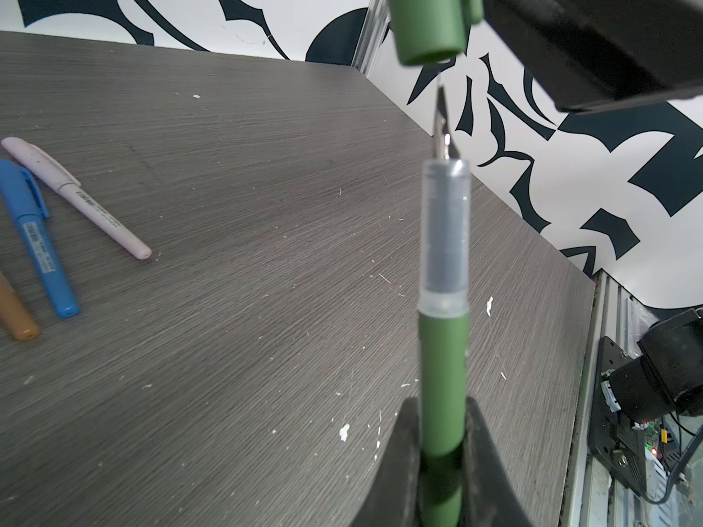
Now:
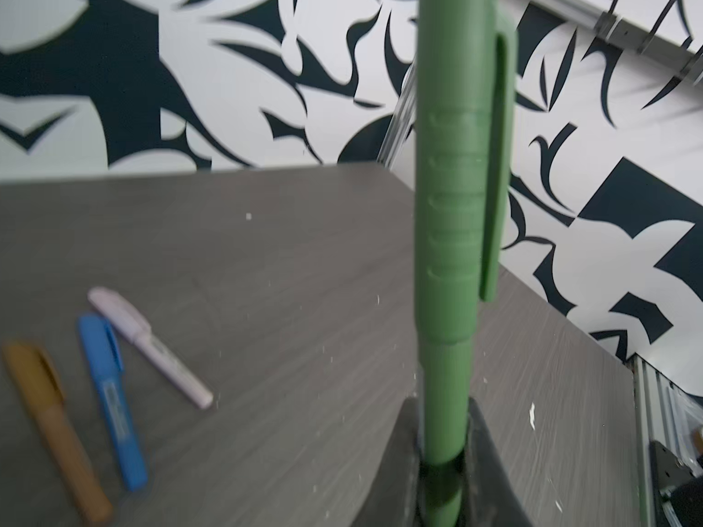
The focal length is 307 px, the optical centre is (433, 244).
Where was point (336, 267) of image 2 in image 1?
[296, 158]
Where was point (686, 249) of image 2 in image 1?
[662, 162]
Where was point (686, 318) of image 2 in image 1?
[653, 233]
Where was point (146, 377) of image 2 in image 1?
[75, 226]
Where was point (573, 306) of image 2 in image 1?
[547, 223]
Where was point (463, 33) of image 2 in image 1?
out of view
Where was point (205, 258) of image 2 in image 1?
[144, 129]
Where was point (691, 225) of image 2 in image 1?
[670, 136]
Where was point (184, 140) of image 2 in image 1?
[113, 3]
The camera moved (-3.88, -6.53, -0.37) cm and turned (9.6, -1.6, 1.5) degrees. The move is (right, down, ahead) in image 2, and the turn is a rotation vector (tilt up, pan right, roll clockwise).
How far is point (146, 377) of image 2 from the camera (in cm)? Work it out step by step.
Match in image 1: (75, 226)
Lens distortion: small, but non-square pixels can throw off triangulation
Depth by eye ~ 24.5 cm
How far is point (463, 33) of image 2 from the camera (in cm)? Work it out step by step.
Match in image 1: out of view, so can't triangulate
Depth by eye ~ 4.7 cm
